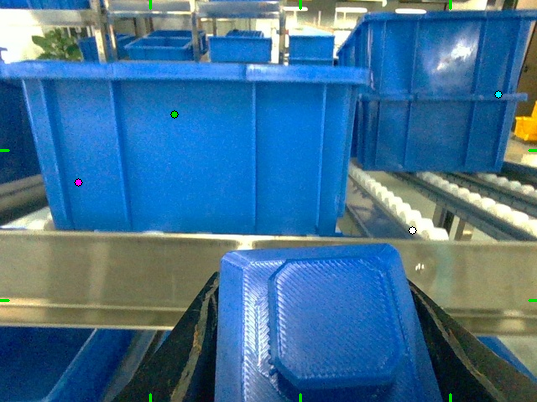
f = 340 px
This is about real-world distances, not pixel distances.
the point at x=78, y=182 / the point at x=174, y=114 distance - 125 mm
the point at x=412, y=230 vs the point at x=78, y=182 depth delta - 100 mm
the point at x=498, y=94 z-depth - 718 mm
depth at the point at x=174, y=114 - 319 mm
